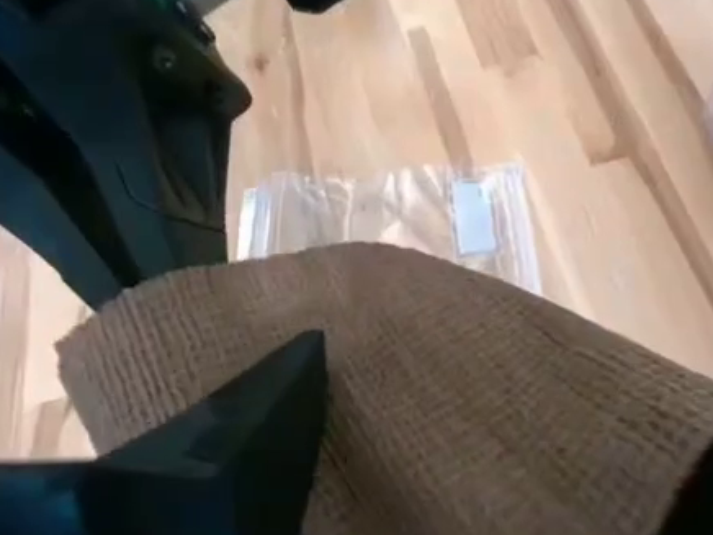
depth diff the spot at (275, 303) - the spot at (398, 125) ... -26.4 centimeters
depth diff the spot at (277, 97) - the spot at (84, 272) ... 28.6 centimeters
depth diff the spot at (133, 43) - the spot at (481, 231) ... -21.9 centimeters
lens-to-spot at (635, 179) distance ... 32.7 centimeters
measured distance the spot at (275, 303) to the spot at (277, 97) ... 32.8 centimeters
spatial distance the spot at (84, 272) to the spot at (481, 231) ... 25.5 centimeters
